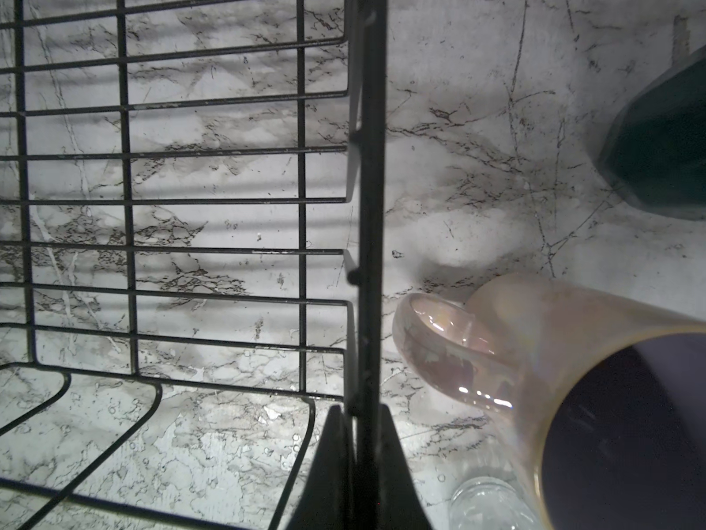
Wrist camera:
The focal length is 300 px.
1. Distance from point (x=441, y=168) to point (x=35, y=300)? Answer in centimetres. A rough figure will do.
32cm
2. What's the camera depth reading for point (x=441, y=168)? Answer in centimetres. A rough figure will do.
20cm
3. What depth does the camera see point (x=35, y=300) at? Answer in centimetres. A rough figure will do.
24cm
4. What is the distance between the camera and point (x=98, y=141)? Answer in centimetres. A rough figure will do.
22cm
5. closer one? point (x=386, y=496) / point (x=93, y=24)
point (x=386, y=496)
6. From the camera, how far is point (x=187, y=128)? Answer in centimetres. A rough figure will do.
21cm
